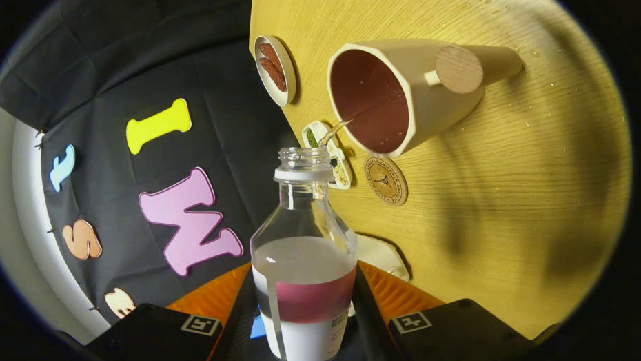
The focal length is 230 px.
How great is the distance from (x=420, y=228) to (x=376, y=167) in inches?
5.24

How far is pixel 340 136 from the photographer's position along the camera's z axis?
1.369ft

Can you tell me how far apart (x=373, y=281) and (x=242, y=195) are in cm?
62.9

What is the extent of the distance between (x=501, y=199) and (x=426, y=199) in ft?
0.390

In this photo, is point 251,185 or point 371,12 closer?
point 371,12

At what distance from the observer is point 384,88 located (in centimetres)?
16.9

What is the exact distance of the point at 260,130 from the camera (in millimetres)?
725

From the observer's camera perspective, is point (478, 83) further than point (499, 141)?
No

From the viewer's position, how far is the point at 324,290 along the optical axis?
10.3cm

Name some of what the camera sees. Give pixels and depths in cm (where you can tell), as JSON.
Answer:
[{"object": "small dish", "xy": [274, 69], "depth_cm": 48.1}, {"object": "wooden table", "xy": [515, 205]}, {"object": "round coaster", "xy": [385, 179], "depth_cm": 34.3}, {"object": "cup", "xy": [404, 91]}]

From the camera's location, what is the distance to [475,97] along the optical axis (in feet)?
0.450

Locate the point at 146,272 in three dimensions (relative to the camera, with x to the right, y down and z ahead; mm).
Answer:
(-616, 389, 565)

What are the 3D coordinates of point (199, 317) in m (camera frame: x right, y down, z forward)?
(-0.052, 0.070, 0.071)

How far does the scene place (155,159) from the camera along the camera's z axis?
0.632 m

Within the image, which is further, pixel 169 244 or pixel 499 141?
pixel 169 244

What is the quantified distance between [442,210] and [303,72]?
15.11 inches

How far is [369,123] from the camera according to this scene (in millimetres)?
173

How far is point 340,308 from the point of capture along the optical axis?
11.3 cm
